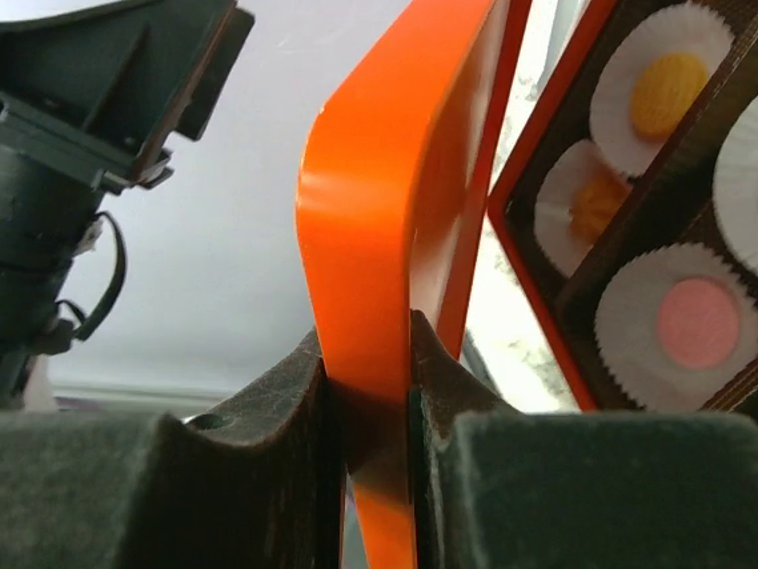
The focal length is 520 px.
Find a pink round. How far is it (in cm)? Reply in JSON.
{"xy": [698, 315], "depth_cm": 25.7}
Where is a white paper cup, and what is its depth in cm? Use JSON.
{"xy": [645, 372], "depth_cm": 27.8}
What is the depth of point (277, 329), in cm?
74.1
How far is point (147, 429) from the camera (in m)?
0.035
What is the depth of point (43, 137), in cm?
20.5
